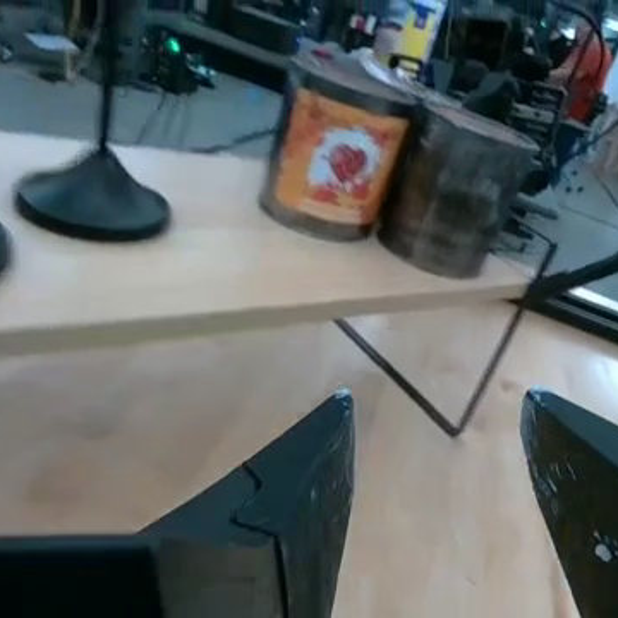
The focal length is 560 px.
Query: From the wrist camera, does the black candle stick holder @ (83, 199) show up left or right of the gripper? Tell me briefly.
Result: Left, that's it.
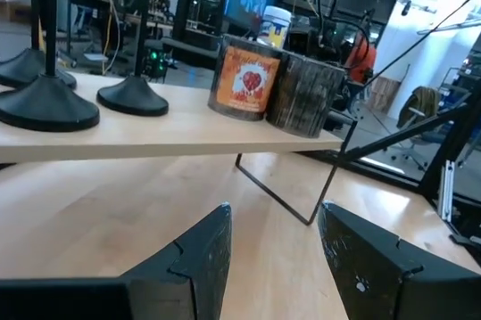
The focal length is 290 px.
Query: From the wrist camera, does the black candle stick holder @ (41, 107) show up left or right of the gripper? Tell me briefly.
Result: Left, that's it.
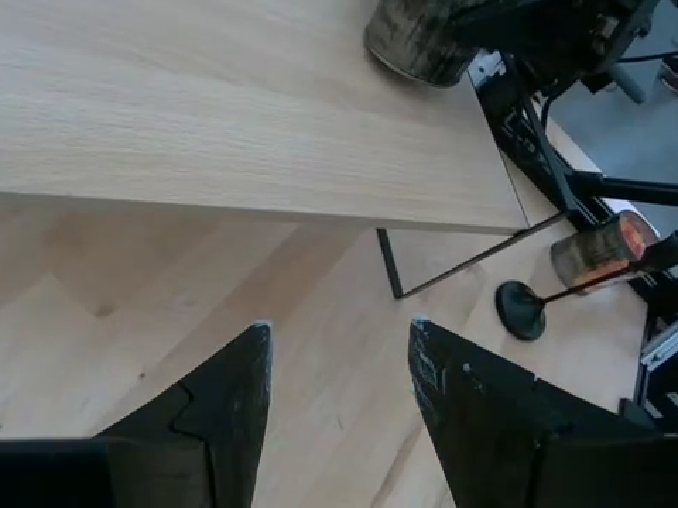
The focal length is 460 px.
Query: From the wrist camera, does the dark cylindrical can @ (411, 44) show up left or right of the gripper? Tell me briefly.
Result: Right, that's it.
